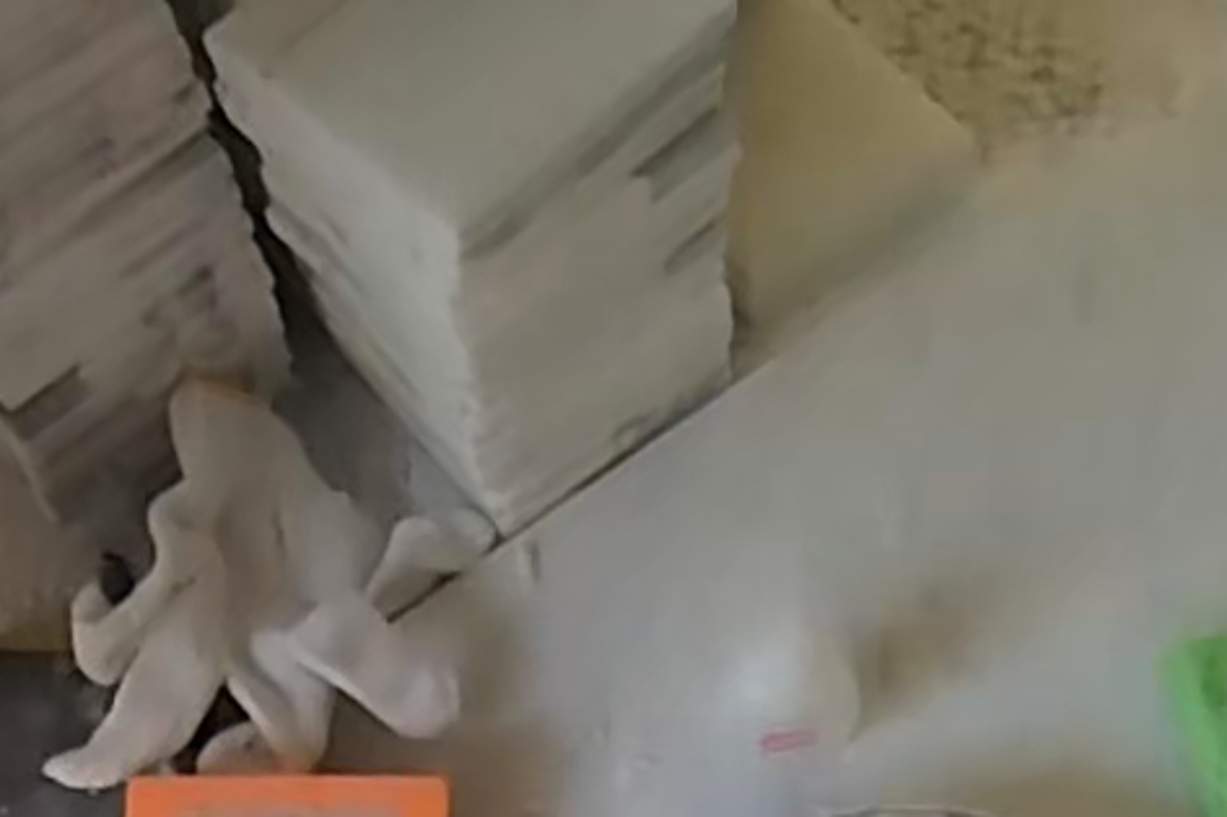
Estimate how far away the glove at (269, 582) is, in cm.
53.4
